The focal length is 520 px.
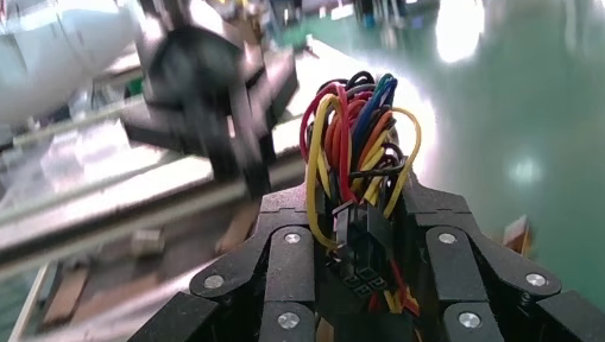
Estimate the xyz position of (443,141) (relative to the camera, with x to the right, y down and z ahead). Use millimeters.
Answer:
(740, -152, 2683)

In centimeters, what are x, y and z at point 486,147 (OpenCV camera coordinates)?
(90.4, -11.3, 250.6)

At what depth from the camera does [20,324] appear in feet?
4.821

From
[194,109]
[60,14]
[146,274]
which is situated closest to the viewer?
[194,109]

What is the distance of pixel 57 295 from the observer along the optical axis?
5.409ft

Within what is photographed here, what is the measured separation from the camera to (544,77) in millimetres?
3033

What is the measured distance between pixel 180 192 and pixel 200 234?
0.640 m

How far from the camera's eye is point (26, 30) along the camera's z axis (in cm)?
56.7

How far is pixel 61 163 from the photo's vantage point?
146.4 centimetres

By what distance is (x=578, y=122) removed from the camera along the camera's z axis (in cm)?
246.6

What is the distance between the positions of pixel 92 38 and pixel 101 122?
1158 millimetres

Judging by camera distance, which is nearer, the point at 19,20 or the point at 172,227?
the point at 19,20

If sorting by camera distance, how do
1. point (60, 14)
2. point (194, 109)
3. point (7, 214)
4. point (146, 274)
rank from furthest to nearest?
point (146, 274)
point (7, 214)
point (60, 14)
point (194, 109)

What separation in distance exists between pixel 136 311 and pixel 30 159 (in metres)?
0.560

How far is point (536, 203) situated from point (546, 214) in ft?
0.277

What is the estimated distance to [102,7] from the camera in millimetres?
565

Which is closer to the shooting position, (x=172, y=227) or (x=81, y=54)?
(x=81, y=54)

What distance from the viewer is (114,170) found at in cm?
132.8

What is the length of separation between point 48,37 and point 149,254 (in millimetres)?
1273

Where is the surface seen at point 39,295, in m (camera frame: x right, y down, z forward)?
(-0.817, 0.387, 1.643)

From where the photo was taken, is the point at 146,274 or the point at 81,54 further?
the point at 146,274

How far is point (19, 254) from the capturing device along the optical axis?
3.629 ft

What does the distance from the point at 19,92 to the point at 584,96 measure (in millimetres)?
2780
